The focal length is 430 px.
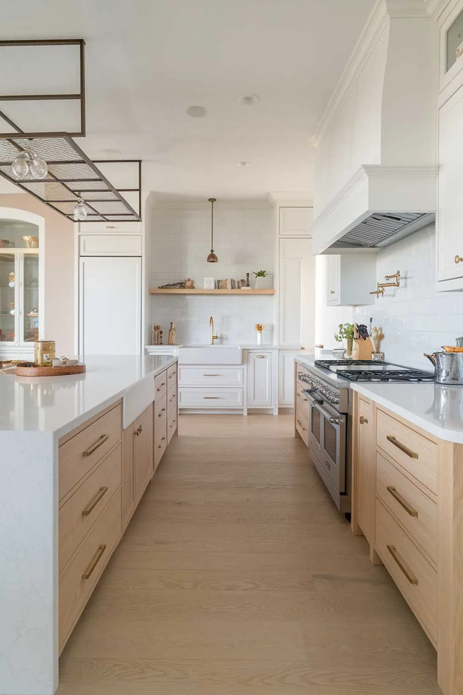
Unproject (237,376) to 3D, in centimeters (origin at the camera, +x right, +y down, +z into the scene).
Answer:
(7, 36, 539)

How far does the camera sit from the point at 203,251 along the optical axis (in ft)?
19.5

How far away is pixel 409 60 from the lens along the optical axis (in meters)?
2.22

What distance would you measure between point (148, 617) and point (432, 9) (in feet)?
10.1

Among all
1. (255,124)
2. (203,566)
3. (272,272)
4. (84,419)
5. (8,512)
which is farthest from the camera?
(272,272)

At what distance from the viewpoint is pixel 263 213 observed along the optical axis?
592cm

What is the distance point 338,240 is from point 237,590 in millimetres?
2296

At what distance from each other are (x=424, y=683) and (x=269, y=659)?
48 centimetres

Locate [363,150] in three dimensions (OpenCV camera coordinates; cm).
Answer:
(77, -114, 249)

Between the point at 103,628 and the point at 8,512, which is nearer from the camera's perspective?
the point at 8,512

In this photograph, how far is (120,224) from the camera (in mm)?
5383

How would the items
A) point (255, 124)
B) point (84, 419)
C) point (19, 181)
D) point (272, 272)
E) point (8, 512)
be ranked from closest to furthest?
point (8, 512), point (84, 419), point (19, 181), point (255, 124), point (272, 272)

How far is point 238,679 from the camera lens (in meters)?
1.34

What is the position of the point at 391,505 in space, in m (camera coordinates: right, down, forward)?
(0.64, 0.63, 1.72)

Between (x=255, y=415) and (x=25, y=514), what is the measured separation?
429cm

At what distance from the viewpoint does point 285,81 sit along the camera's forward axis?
2916mm

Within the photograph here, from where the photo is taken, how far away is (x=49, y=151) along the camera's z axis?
2.53 m

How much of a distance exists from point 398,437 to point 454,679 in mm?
733

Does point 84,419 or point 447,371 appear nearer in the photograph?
point 84,419

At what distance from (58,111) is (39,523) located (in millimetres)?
3253

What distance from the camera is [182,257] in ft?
19.6

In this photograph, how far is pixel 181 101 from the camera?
3.17 meters

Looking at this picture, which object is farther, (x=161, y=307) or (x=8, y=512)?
(x=161, y=307)
